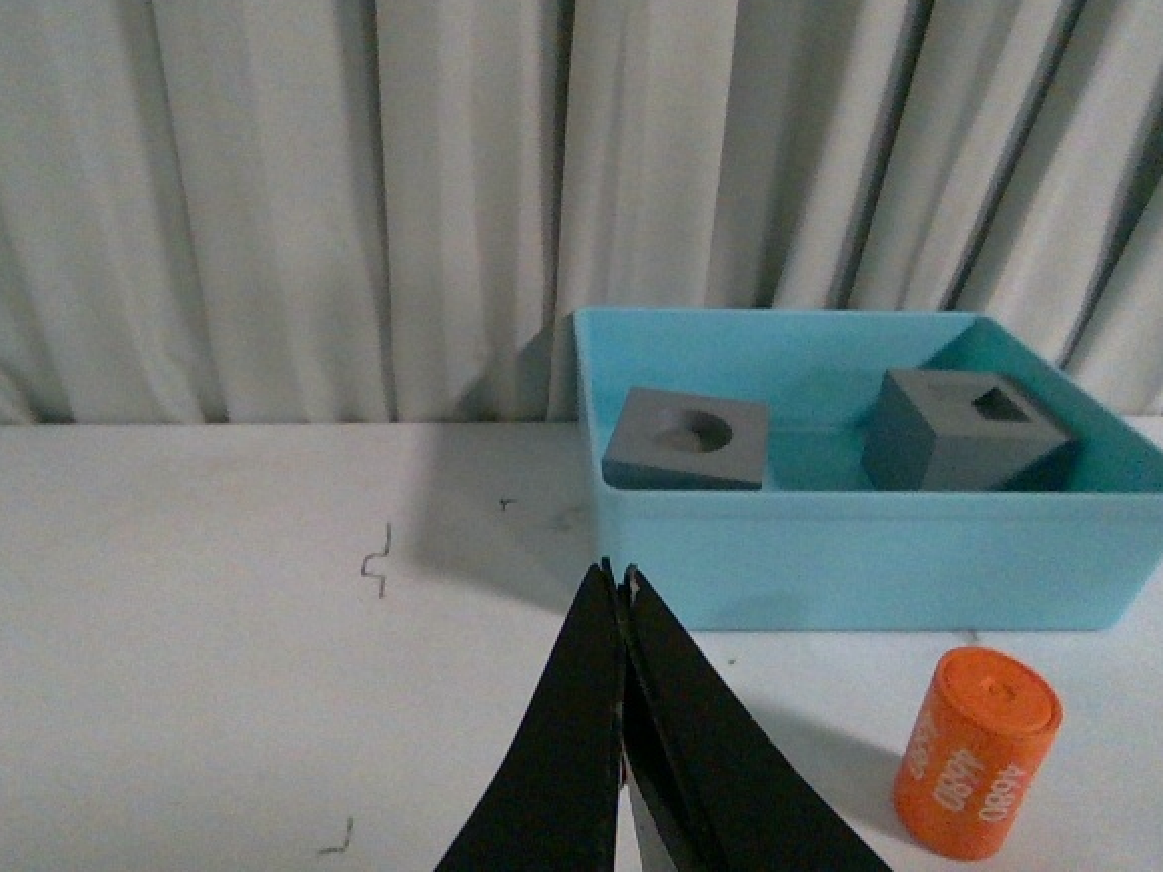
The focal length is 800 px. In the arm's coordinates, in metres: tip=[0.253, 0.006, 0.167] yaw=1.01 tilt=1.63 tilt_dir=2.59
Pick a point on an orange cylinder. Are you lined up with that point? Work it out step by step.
Orange cylinder: pixel (977, 754)
Going straight down, the gripper lands: below the picture
Offset right in the picture ≈ 0.177 m
Offset up in the picture ≈ 0.134 m
Picture right, in the arm's axes = (cos(yaw), sin(yaw)) = (cos(1.01), sin(1.01)) = (0.532, 0.847)
Picture up, in the arm's axes = (-sin(yaw), cos(yaw)) = (-0.847, 0.532)
Move = offset right × picture right + offset up × picture up = 0.177 × (0.532, 0.847) + 0.134 × (-0.847, 0.532) = (-0.019, 0.221) m
Target = tip + move = (0.253, 0.006) + (-0.019, 0.221) = (0.234, 0.227) m
Distance to move = √((-0.019)² + 0.221²) = 0.222 m
Lined up (within 0.02 m)? 0.222 ≥ 0.02, so no
